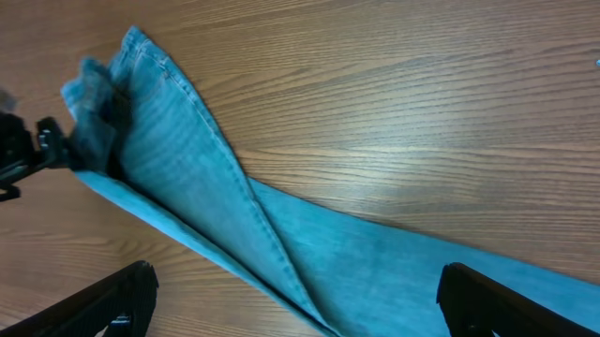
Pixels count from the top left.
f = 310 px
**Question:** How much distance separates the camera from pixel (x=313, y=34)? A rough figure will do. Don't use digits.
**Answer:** forty-five centimetres

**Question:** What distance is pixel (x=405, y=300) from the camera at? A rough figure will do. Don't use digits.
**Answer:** forty centimetres

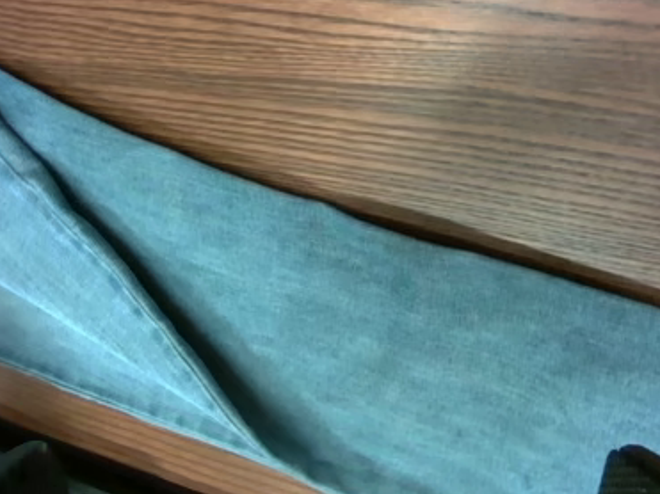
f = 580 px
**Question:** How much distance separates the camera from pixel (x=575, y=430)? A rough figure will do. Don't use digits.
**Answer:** twenty-seven centimetres

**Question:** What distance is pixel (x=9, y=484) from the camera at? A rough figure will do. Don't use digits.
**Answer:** eight centimetres

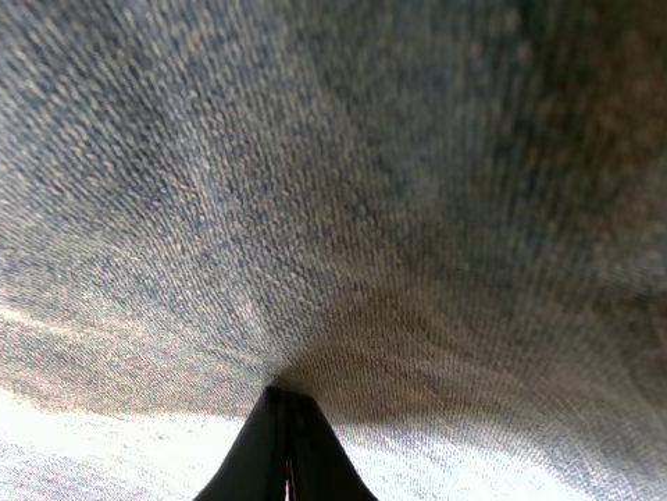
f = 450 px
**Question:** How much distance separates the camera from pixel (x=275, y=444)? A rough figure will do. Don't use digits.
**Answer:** seven centimetres

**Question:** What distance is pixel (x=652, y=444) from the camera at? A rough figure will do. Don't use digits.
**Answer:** eight centimetres

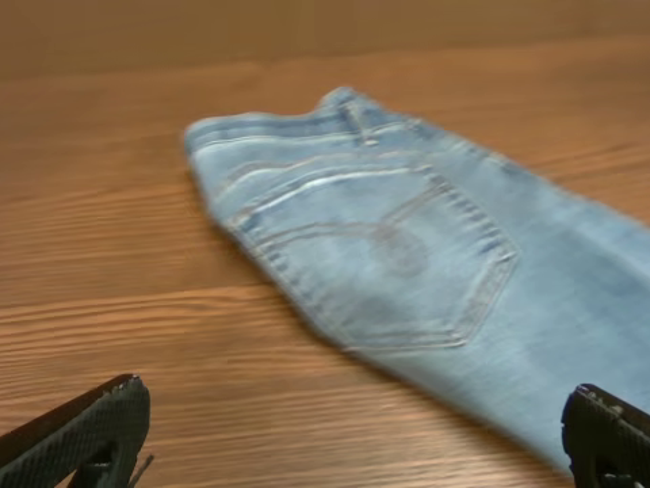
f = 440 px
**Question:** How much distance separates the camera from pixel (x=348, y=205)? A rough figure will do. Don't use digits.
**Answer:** twenty-seven centimetres

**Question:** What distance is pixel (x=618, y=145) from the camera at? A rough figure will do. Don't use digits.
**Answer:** thirty-seven centimetres

